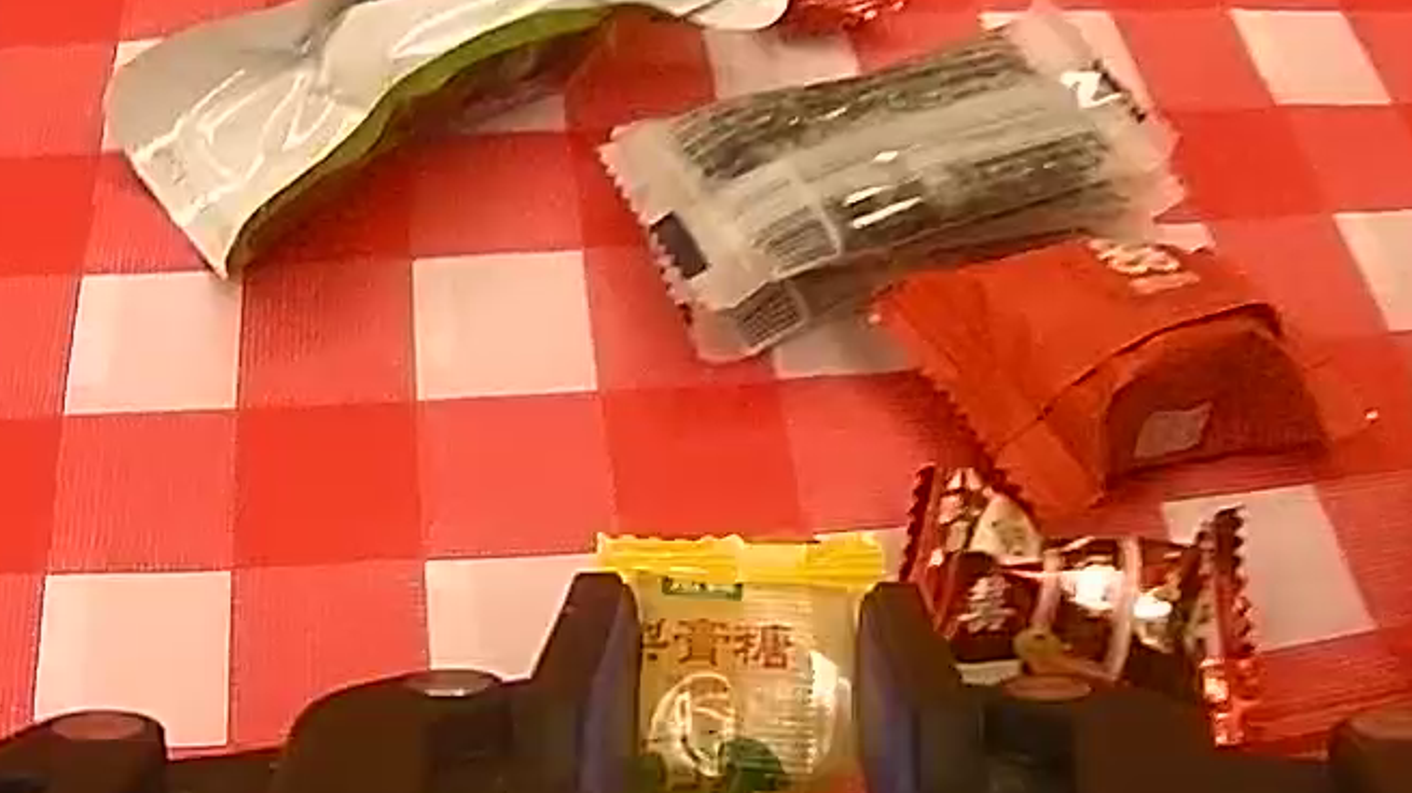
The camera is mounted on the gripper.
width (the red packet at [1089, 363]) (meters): 0.036
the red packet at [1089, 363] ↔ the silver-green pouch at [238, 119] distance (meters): 0.137
